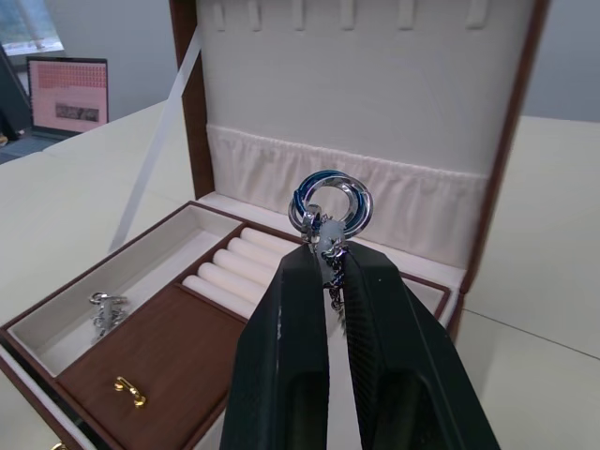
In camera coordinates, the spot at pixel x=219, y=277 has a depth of 9 in.
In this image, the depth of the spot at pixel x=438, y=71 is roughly 7 in.
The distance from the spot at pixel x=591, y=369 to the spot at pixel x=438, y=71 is 8 in.
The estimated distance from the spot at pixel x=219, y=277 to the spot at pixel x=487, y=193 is 6 in.
